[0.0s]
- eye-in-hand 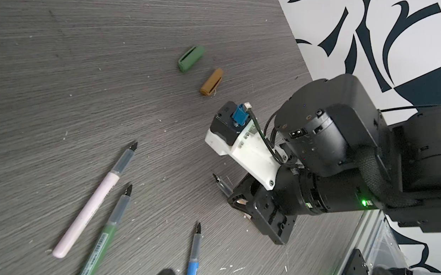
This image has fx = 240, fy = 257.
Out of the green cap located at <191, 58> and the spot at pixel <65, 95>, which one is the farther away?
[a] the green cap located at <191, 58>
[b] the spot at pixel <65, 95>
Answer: [a]
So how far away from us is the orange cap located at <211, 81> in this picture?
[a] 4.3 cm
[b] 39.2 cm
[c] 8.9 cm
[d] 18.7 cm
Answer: [b]
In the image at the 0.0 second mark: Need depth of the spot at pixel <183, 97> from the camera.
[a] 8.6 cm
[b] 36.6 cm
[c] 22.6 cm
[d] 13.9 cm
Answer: [b]
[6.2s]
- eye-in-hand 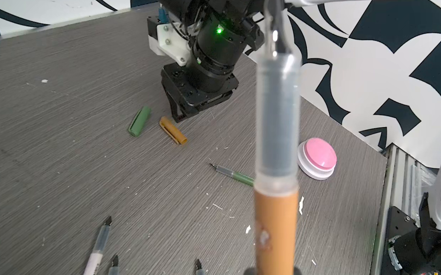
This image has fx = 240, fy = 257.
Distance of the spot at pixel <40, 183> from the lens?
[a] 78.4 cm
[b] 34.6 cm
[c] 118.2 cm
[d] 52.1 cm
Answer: [b]
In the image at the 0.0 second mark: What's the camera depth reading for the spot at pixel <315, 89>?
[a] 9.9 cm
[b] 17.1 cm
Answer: [b]
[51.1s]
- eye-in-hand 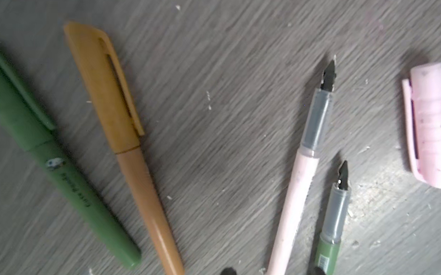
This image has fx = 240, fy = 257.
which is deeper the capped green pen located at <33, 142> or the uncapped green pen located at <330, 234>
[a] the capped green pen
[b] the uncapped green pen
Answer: [a]
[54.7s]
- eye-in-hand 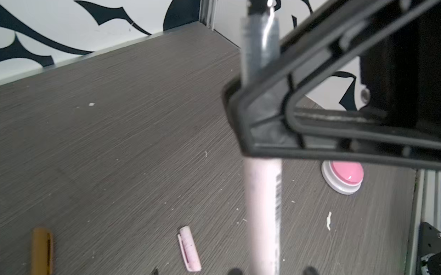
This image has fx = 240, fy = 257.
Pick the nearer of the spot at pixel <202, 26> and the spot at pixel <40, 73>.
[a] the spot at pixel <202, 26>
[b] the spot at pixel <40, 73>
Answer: [b]
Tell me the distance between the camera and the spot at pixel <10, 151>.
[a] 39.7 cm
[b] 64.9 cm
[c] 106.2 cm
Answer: [a]
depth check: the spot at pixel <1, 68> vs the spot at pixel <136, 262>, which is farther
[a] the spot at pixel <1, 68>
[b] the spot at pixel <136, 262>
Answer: [a]
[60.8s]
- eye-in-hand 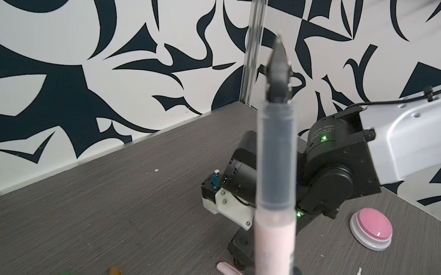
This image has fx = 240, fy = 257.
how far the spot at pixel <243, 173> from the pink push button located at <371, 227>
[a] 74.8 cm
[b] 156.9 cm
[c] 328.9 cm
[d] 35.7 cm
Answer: [d]
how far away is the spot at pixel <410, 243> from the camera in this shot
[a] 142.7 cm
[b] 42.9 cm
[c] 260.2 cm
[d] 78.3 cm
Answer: [b]
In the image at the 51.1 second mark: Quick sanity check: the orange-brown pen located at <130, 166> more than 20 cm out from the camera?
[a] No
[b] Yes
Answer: [a]
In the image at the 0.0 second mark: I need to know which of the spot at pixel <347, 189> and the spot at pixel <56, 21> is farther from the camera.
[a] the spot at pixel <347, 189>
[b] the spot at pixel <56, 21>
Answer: [b]
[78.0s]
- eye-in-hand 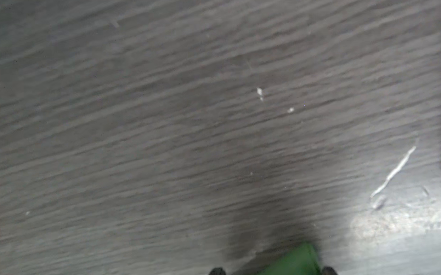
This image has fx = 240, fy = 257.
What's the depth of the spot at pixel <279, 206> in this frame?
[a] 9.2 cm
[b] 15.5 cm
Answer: [a]
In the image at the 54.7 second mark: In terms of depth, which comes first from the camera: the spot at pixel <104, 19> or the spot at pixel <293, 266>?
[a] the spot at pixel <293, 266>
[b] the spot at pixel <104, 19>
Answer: [a]
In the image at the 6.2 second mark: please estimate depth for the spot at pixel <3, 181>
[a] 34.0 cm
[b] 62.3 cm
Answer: [a]
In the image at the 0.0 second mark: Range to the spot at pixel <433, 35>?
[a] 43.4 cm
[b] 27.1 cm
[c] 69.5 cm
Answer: [a]
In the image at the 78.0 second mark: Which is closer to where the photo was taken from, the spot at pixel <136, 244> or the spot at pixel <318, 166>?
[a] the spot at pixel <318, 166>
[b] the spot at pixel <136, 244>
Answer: [a]
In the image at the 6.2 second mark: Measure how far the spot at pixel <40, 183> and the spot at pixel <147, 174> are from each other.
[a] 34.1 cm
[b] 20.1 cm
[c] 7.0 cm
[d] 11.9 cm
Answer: [d]
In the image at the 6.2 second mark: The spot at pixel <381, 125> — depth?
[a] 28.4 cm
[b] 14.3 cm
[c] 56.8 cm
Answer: [c]
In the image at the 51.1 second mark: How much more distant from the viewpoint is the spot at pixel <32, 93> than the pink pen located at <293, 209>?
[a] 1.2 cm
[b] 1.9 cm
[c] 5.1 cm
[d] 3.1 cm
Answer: [d]
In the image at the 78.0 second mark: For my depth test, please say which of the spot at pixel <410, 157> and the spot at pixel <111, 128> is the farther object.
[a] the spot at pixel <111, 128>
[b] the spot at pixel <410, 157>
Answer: [a]
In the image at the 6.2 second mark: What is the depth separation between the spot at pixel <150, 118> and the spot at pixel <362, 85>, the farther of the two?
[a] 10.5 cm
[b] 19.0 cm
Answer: [a]
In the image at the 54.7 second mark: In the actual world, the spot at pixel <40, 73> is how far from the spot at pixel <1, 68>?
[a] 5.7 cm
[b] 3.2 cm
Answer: [a]
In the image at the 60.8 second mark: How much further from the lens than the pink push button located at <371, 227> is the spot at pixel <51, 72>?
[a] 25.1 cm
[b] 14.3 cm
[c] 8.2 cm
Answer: [c]
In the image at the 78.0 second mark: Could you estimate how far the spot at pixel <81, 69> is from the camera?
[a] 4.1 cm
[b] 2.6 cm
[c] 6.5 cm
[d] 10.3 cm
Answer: [d]
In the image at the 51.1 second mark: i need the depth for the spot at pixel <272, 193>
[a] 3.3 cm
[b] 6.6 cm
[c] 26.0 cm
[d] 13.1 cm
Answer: [d]
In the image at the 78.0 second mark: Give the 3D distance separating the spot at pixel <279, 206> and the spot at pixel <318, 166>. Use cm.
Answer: 2.2 cm
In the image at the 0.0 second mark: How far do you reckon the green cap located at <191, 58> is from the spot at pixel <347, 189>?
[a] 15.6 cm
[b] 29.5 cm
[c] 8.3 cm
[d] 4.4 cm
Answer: [b]
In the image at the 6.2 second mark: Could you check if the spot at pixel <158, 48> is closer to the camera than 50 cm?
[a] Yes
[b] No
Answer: [a]
